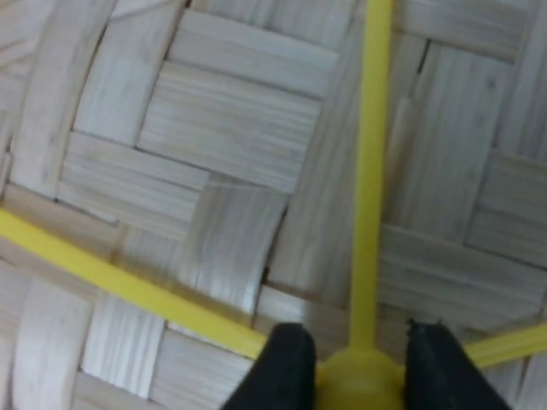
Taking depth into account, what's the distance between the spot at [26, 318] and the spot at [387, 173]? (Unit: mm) 66
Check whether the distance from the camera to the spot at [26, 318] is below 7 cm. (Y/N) N
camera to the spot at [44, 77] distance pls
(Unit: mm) 133
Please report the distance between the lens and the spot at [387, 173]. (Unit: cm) 11.8
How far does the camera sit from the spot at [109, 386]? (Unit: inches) 5.1
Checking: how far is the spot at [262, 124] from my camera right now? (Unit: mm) 121
